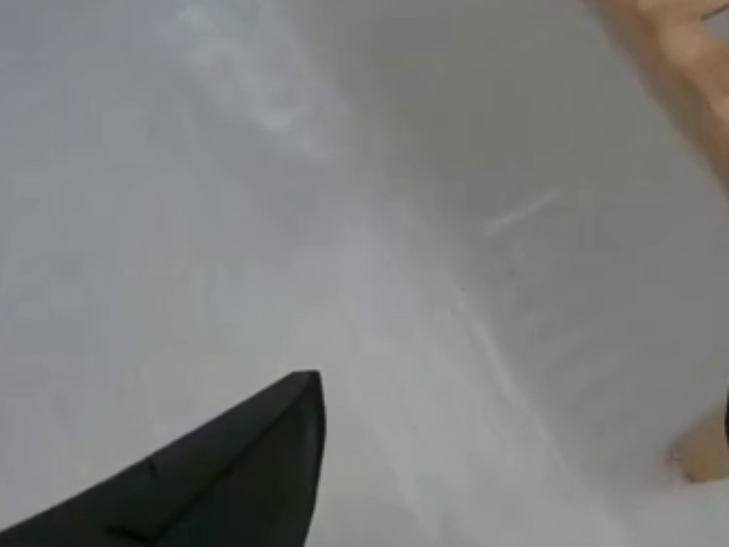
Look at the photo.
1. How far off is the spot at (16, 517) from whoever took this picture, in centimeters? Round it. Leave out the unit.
32
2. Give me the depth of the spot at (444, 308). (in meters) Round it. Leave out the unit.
0.35
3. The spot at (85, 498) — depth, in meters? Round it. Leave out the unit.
0.07
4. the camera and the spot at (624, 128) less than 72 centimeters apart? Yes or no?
Yes.
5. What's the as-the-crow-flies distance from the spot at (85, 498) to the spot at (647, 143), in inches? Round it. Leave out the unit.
15
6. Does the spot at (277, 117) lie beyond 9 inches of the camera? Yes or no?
Yes.
